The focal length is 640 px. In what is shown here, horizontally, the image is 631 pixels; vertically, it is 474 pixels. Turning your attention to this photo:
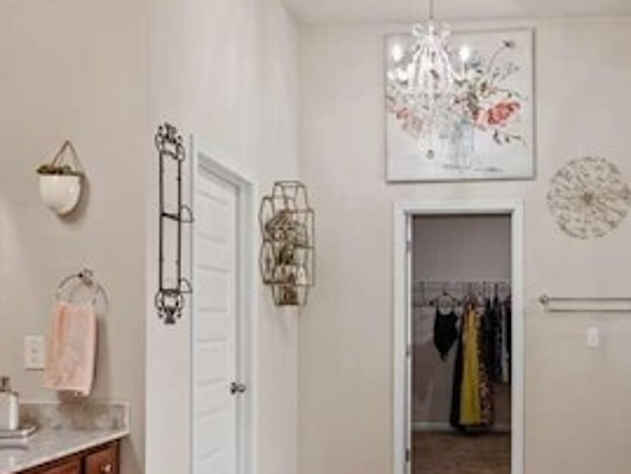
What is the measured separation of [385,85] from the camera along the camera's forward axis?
181 inches

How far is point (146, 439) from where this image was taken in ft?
8.13

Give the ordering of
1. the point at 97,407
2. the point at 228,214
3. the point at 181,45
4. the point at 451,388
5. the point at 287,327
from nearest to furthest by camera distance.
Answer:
the point at 97,407 → the point at 181,45 → the point at 228,214 → the point at 287,327 → the point at 451,388

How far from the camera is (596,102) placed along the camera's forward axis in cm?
424

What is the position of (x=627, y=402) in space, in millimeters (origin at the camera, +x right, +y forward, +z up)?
(2105, 3896, -1107)

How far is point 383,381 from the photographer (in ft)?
14.3

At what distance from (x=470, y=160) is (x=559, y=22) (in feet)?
3.66

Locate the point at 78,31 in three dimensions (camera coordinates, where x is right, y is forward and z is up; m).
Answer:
(-0.85, 2.75, 0.74)

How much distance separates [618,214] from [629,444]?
61.8 inches

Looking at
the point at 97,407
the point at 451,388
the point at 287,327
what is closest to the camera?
the point at 97,407

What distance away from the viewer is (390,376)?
14.2 ft

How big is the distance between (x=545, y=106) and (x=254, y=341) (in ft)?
8.22

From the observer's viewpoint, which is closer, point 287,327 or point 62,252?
point 62,252

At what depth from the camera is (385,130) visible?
4.59 m

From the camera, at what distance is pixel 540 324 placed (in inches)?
163

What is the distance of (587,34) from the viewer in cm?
432

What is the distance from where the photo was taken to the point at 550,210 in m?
4.22

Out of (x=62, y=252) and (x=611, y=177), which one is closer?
(x=62, y=252)

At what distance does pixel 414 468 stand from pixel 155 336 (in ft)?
11.9

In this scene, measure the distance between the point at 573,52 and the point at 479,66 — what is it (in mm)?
646

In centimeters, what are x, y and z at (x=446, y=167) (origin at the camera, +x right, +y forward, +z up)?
(93, 443, 47)

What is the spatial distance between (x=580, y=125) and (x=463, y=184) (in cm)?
89

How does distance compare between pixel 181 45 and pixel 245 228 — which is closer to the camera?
pixel 181 45
